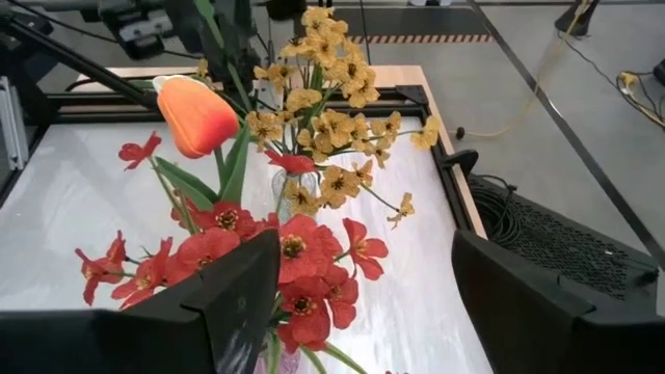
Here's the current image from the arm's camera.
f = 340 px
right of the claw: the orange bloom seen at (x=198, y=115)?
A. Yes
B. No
B.
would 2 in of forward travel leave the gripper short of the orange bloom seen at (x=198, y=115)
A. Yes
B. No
A.
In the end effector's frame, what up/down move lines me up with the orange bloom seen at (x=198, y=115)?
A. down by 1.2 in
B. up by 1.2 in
B.
